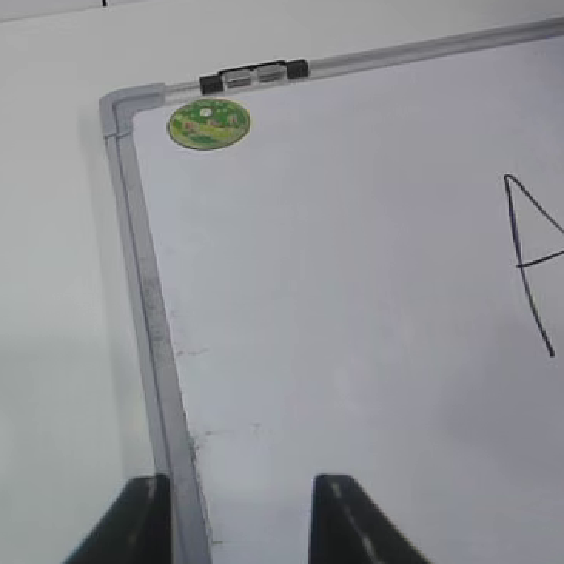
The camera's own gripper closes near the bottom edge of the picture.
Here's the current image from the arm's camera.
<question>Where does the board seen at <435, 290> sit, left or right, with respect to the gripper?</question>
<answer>right</answer>
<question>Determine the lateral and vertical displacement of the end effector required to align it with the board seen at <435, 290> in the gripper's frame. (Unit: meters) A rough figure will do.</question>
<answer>0.10 metres to the right, then 0.05 metres down</answer>
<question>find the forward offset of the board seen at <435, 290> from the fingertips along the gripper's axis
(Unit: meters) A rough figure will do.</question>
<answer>0.28 metres</answer>
